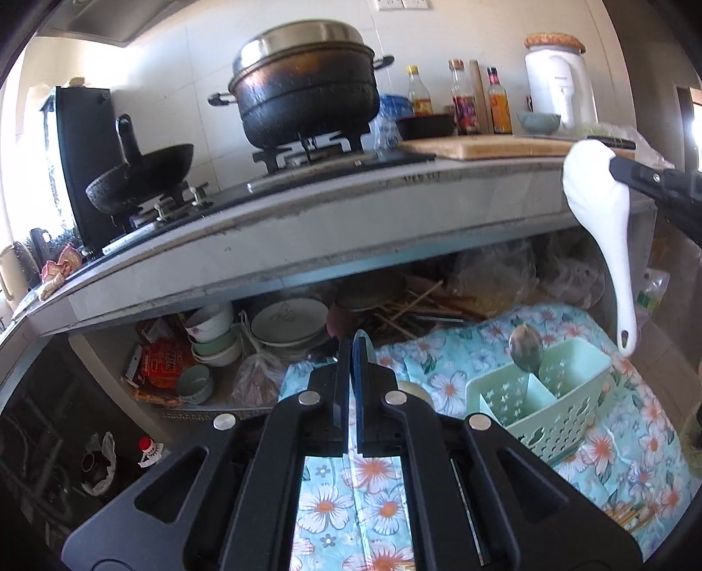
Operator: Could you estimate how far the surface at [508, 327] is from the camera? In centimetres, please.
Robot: Roughly 40.3 cm from the viewpoint.
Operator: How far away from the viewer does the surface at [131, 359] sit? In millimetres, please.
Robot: Roughly 525 mm from the viewpoint.
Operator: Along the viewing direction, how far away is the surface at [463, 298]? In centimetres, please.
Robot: I'd estimate 53.9 cm.
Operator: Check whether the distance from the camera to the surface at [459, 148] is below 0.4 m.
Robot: yes
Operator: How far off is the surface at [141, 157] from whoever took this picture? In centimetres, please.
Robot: The surface at [141, 157] sits about 34.6 cm away.
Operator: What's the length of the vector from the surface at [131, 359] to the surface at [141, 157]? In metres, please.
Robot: Roughly 0.522 m.
